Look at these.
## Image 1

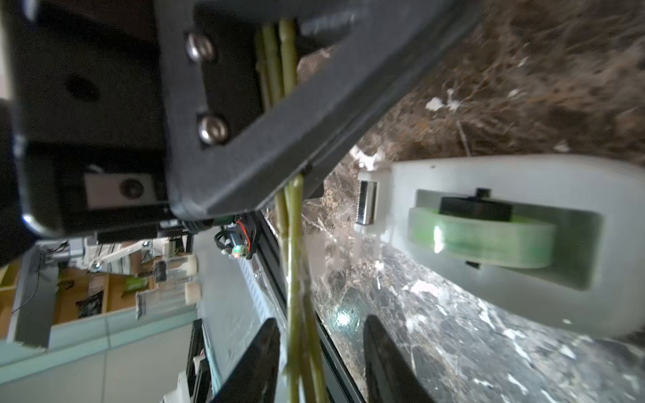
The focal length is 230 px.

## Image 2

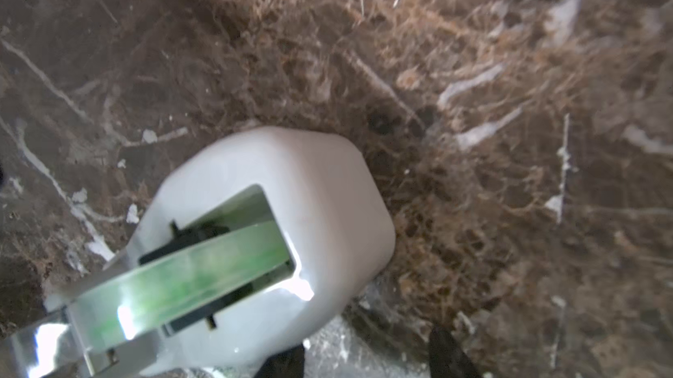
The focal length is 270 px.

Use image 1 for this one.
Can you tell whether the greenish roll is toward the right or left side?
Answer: right
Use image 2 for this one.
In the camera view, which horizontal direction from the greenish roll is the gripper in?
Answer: right
